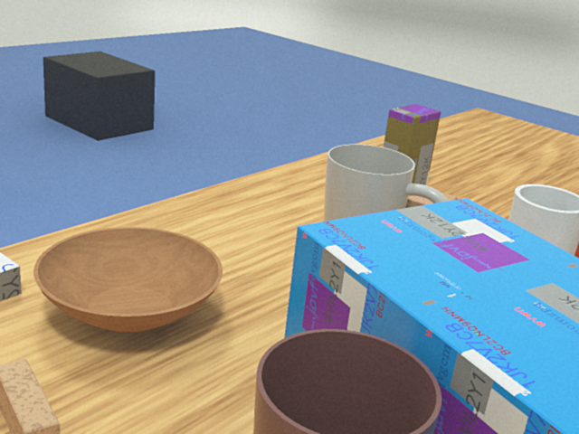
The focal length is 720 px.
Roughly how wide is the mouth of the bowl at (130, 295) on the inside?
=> Approx. 118 mm.
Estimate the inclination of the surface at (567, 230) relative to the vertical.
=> Approx. 1 deg.
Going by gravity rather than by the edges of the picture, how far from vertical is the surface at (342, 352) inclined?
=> Approx. 2 deg.
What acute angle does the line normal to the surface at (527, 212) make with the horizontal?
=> Approx. 1 deg.
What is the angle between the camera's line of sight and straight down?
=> Approx. 66 deg.
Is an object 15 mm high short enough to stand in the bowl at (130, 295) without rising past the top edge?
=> Yes.
